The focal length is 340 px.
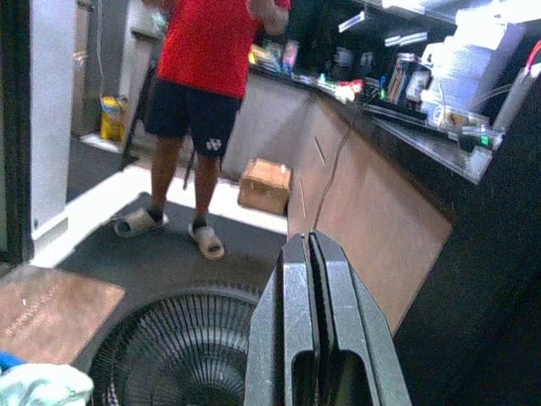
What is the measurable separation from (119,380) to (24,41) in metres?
0.923

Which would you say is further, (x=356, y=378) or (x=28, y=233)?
(x=28, y=233)

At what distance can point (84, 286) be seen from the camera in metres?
1.129

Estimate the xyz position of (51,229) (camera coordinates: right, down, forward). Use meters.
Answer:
(-0.803, 0.116, 1.248)

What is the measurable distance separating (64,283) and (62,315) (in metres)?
0.145

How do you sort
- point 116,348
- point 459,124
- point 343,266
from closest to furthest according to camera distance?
point 343,266, point 116,348, point 459,124

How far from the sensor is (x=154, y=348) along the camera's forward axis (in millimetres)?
450

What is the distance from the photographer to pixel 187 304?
0.445 m

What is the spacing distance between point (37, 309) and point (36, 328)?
0.233 ft

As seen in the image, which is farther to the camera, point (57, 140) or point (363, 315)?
point (57, 140)

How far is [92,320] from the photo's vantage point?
3.352 ft

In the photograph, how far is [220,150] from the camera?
1393 mm

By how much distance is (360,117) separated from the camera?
957 mm

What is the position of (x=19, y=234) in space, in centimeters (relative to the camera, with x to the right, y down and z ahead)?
(-81.2, 11.8, 109.7)

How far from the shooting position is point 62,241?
1.294 metres

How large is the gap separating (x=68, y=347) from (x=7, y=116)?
655 mm

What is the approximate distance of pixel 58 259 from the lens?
1.210 meters

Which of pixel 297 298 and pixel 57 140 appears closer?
pixel 297 298

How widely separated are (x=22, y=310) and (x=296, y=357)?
121.7cm

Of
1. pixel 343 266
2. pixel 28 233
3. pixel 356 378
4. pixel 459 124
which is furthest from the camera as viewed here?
pixel 459 124

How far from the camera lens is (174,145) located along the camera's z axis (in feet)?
4.610

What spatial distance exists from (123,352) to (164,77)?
1079 mm

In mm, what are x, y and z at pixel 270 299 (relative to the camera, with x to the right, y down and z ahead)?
(0, 24, 81)
